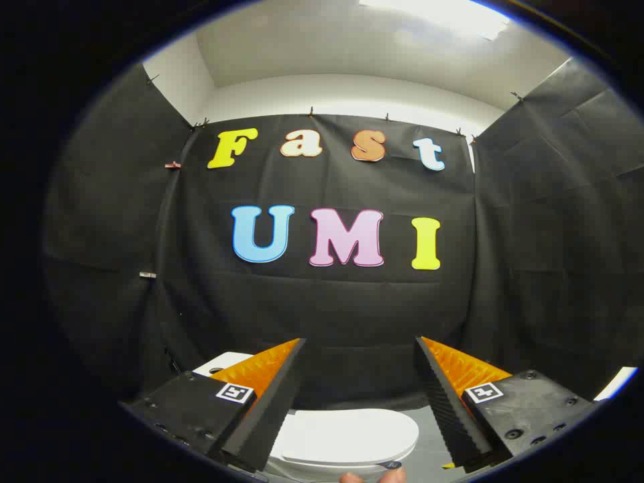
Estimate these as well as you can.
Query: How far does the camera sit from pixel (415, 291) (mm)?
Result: 983 millimeters
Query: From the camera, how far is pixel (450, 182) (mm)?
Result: 1115 millimeters
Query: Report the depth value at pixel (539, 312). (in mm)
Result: 548 millimeters
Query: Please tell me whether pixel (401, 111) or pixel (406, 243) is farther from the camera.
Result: pixel (401, 111)
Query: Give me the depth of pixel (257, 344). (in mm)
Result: 927 millimeters
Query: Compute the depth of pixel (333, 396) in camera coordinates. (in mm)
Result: 882 millimeters
